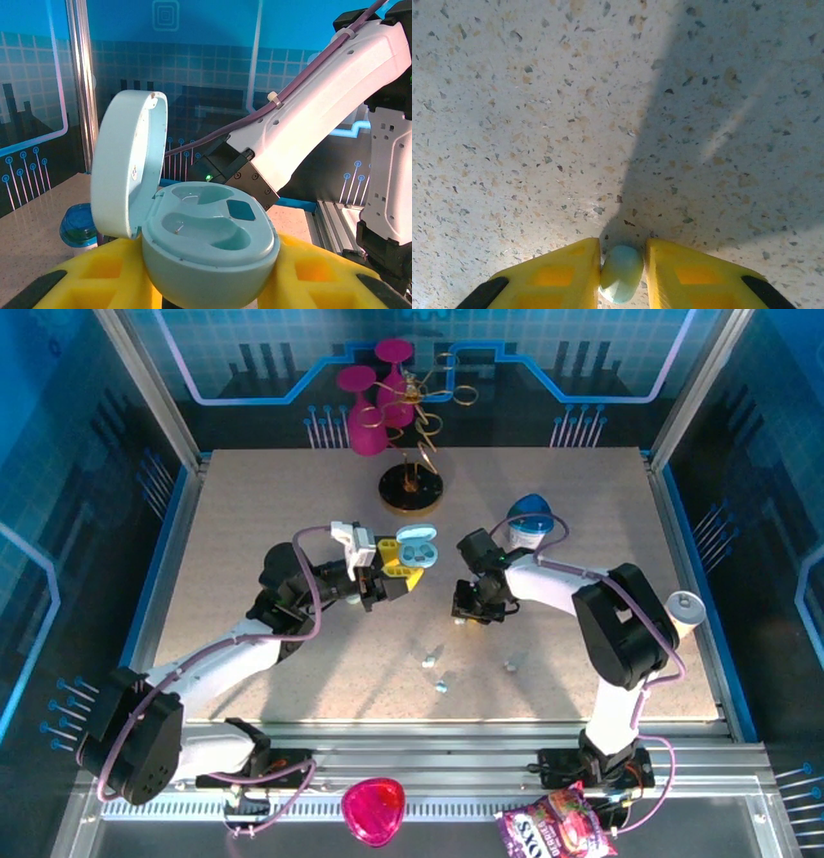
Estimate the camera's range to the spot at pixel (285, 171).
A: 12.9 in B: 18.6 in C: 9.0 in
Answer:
C
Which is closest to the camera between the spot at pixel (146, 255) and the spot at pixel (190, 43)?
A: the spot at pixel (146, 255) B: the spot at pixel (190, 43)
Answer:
A
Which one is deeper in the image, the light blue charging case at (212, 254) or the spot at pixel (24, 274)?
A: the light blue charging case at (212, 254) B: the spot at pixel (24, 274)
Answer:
B
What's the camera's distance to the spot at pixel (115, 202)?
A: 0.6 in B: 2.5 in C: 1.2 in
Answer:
B
